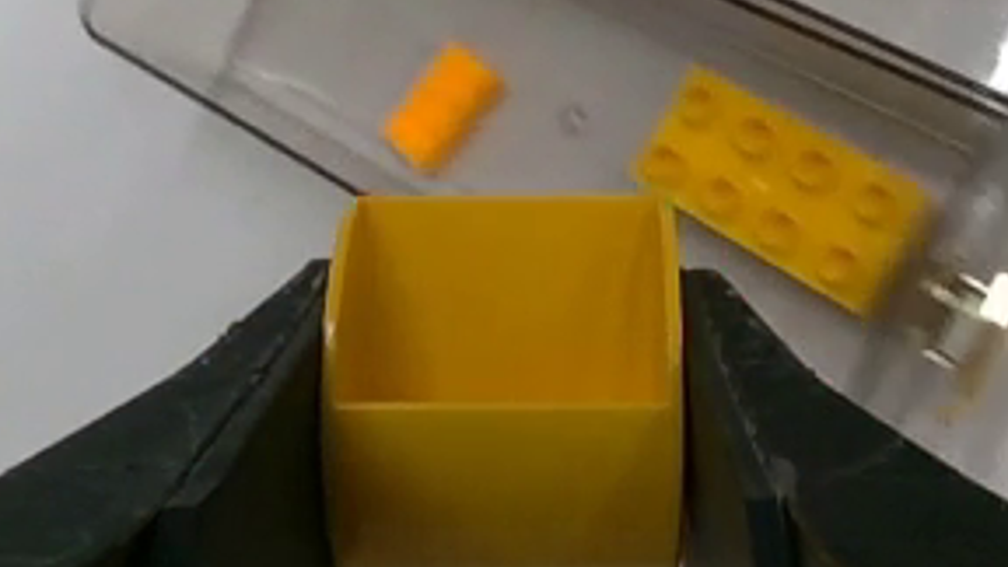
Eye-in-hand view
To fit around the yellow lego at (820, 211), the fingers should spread 0.031 m.
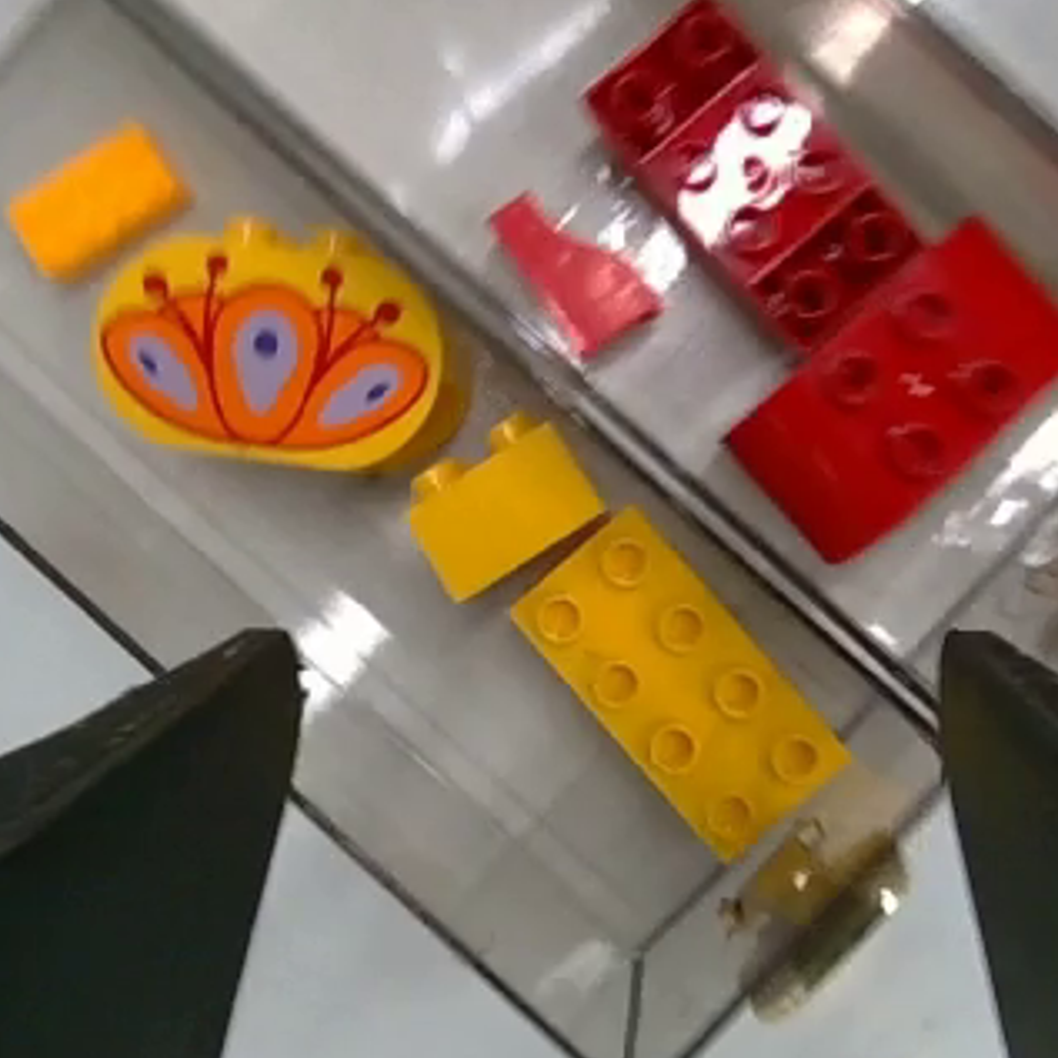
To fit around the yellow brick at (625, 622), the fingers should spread 0.031 m.
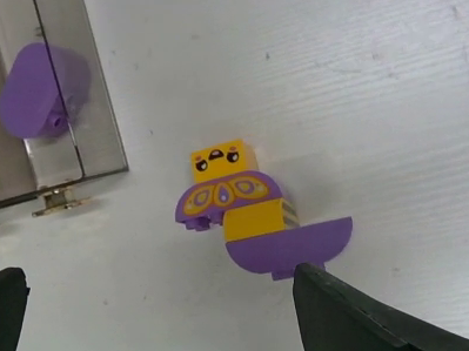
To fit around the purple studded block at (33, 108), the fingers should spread 0.049 m.
